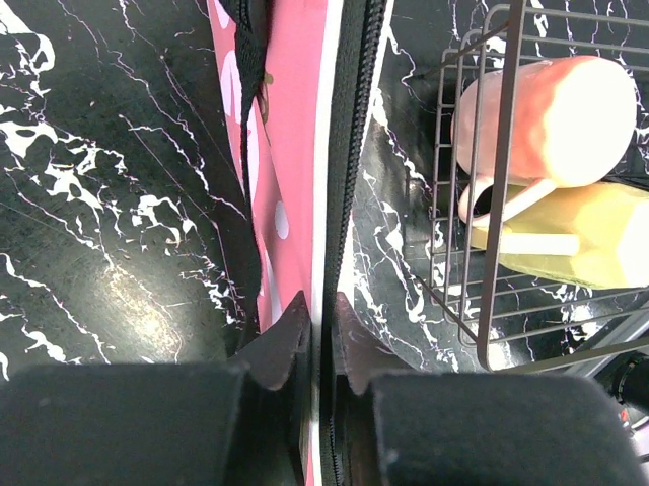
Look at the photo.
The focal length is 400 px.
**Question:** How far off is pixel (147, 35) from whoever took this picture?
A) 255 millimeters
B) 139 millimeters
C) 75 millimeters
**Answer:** A

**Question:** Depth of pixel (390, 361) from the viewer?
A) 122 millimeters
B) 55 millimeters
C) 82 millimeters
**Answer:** C

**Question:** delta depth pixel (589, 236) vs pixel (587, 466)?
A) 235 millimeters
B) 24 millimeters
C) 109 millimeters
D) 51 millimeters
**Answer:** A

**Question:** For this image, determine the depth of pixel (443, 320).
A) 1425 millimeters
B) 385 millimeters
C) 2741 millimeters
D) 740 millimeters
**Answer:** B

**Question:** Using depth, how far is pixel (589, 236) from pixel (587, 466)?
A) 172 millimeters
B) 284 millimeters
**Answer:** B

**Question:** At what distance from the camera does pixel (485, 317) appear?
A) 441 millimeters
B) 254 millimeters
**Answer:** B

